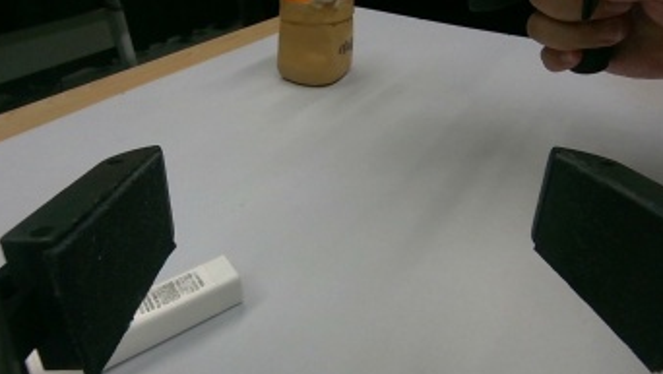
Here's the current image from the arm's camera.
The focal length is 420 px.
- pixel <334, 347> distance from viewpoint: 0.193 metres
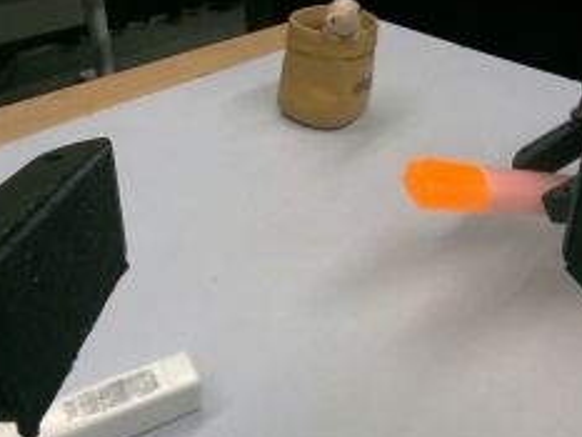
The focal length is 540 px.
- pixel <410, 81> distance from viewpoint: 0.525 metres
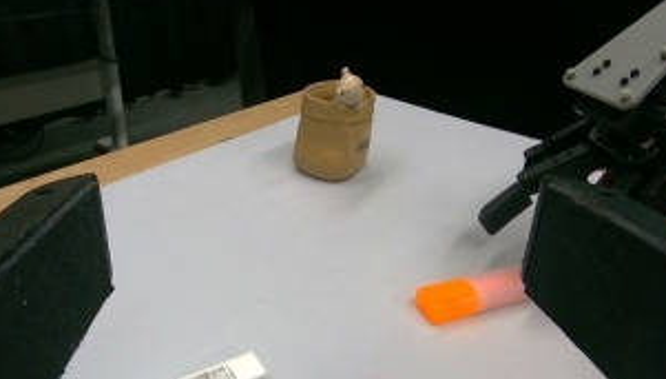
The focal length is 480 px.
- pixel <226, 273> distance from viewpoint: 0.343 metres
